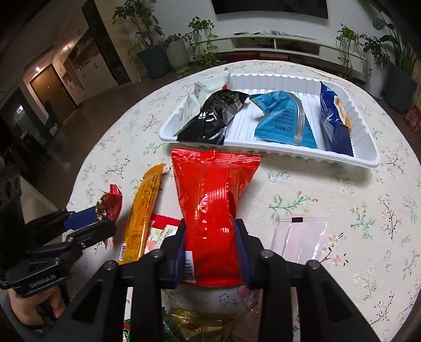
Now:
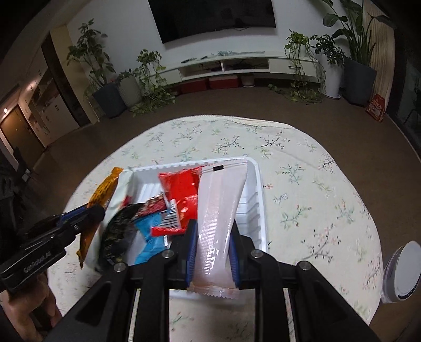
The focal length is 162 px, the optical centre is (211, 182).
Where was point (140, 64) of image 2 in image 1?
[192, 30]
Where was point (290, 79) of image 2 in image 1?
[338, 70]
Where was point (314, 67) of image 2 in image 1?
[362, 64]
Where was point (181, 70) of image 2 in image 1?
[233, 41]
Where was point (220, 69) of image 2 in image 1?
[271, 46]
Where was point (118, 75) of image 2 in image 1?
[167, 38]
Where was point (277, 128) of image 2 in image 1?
[347, 83]
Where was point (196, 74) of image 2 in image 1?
[248, 48]
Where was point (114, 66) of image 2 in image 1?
[162, 29]
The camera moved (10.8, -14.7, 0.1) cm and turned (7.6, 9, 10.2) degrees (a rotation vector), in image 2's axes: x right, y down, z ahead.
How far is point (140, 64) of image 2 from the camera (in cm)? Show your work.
In image 1: (192, 30)
Lens distortion: too large to triangulate
Depth by eye ≈ 160.4 cm
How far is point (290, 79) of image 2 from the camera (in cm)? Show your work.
In image 1: (338, 70)
Lens distortion: too large to triangulate
Depth by eye ≈ 148.8 cm
